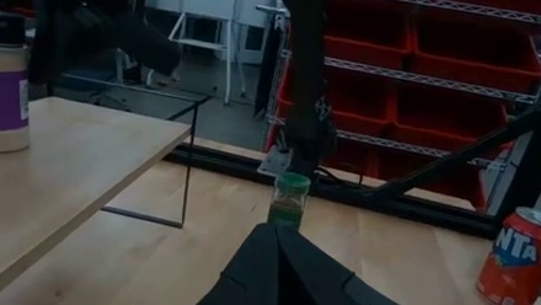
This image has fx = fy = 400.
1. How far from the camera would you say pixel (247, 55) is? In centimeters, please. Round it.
506 centimeters
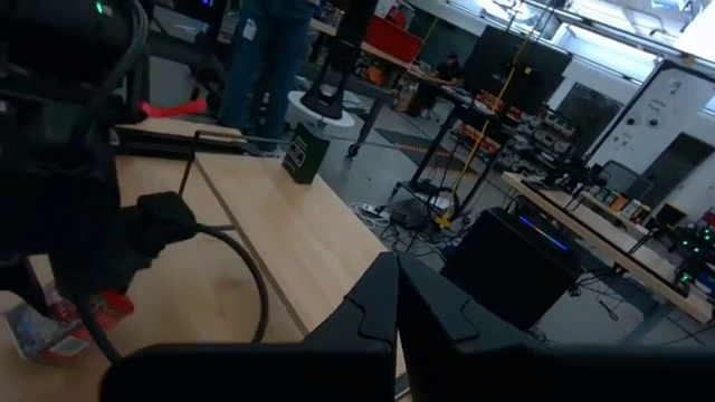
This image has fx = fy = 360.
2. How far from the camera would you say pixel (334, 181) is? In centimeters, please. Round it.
286 centimeters
